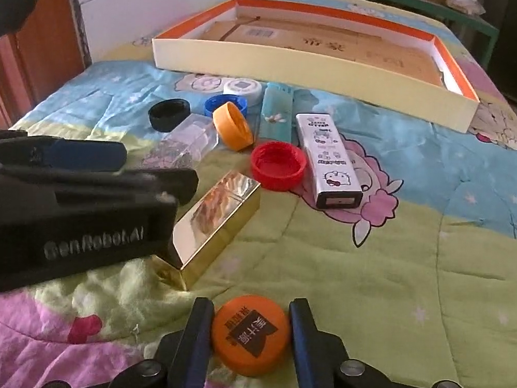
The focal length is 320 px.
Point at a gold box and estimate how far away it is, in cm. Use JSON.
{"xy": [203, 233], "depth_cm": 13.4}
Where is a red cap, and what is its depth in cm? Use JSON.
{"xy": [278, 163], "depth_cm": 18.3}
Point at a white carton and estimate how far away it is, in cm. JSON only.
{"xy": [332, 177], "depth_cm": 16.7}
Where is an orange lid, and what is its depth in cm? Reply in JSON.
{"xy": [249, 331], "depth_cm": 10.6}
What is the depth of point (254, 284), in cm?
13.7
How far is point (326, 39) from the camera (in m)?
0.33
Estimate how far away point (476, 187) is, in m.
0.18
